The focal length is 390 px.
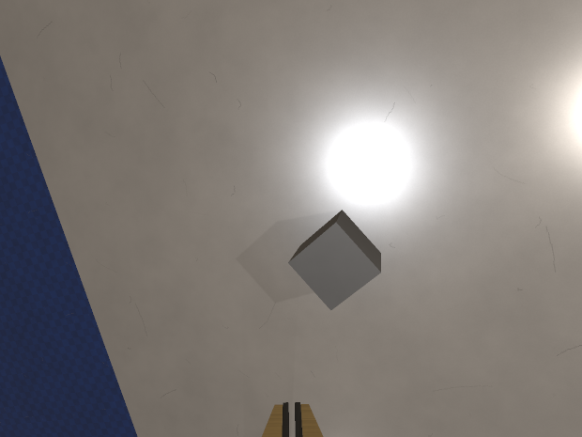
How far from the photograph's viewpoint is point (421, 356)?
0.32m

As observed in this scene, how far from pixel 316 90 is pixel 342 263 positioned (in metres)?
0.13

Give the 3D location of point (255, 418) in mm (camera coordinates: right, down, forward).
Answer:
(-33, 189, 366)

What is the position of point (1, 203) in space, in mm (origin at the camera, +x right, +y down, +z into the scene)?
(-908, -47, 1204)

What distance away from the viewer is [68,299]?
122.6 centimetres

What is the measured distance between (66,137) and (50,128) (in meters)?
0.02

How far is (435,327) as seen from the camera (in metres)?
0.31

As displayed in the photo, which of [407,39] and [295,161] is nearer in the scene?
[407,39]

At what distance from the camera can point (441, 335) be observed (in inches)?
12.21

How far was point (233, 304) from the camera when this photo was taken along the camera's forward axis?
345mm

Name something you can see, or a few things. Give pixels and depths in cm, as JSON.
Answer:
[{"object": "block", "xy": [337, 260], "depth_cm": 26.8}]

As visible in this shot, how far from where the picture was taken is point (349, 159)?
11.68 inches

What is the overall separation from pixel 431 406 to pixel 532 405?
7.6 centimetres

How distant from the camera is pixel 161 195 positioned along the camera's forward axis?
1.109 ft

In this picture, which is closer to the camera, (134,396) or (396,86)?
(396,86)

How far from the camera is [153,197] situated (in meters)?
0.34

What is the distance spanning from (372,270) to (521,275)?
0.12m

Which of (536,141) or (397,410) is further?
(397,410)
